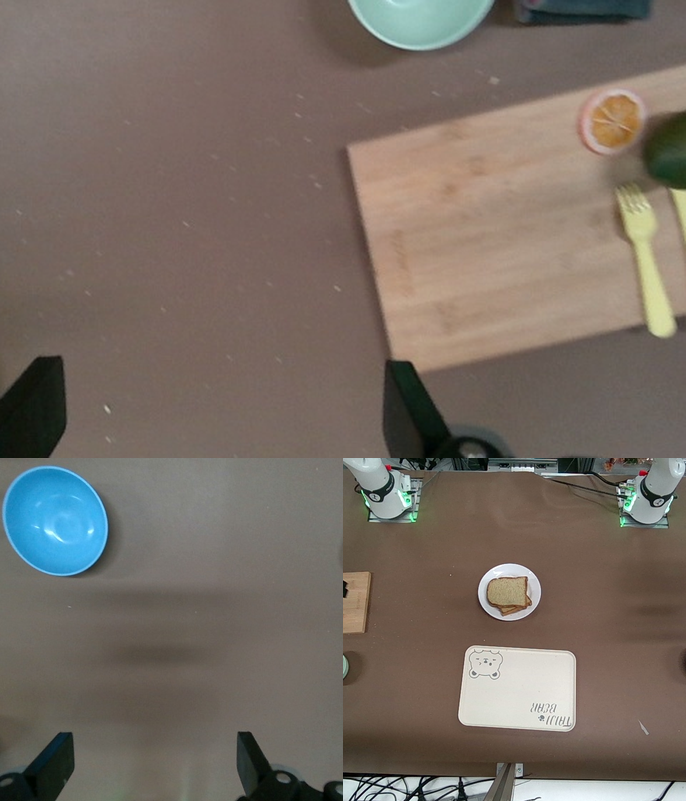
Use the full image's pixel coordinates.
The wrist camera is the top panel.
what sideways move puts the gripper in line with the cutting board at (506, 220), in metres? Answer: Right by 0.238 m
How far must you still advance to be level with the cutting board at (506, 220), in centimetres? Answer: 33.6 cm
